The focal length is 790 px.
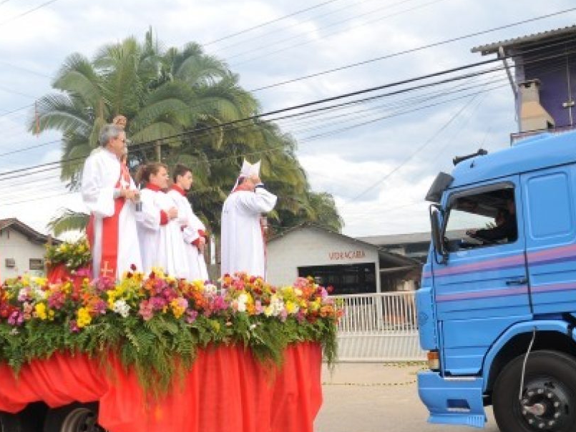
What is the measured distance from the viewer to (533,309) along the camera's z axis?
743 cm

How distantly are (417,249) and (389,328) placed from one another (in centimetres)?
3286

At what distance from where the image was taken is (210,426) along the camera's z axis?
5.88 metres

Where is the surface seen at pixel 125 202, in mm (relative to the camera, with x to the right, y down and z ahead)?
(-1539, -133, 7377)

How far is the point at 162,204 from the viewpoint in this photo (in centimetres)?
791

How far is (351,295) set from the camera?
17.4 meters

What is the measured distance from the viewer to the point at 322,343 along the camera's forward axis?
726 cm

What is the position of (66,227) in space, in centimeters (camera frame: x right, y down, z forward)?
(-708, 38, 2482)

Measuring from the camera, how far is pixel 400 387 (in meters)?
13.7

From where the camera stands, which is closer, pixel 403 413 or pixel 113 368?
pixel 113 368

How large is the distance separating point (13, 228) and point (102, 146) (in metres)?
26.1

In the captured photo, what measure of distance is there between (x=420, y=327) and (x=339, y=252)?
15.9 m

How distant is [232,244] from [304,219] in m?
27.3

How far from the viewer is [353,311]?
57.6 feet

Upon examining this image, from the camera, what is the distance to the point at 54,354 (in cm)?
575

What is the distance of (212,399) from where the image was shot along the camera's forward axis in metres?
5.91

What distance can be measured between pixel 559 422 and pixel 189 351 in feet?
11.8

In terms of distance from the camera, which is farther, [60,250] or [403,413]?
[403,413]

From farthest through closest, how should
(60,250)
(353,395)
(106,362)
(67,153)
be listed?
(67,153), (353,395), (60,250), (106,362)

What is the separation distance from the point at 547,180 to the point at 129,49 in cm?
1897

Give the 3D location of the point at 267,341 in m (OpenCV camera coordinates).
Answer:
(-0.17, 1.00, 6.28)

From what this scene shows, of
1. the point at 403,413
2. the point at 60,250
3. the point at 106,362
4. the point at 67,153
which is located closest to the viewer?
the point at 106,362

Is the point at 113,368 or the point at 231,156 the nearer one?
the point at 113,368
